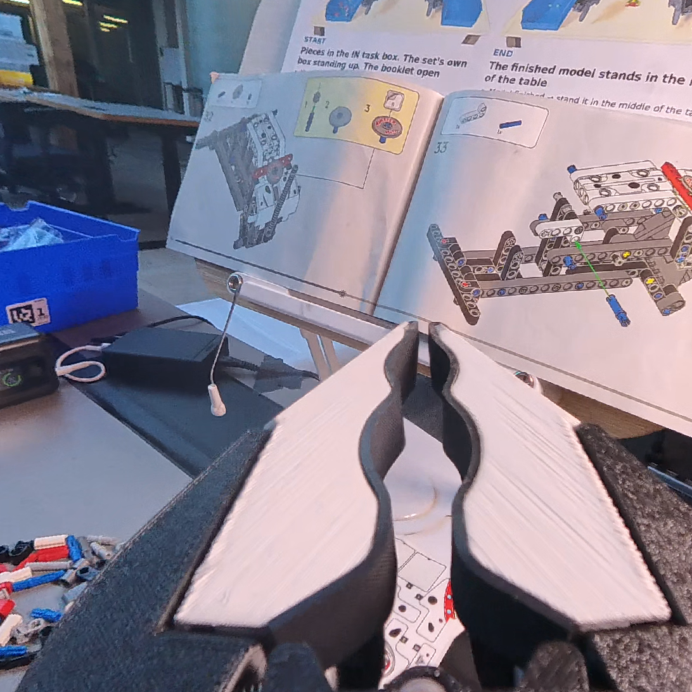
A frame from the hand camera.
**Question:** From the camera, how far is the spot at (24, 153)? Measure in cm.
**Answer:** 327.3

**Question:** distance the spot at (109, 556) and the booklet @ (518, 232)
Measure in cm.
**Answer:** 31.2

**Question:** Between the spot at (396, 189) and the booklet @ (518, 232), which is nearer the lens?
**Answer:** booklet @ (518, 232)

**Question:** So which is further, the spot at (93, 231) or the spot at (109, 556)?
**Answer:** spot at (93, 231)

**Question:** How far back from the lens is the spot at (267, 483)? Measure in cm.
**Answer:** 8.5

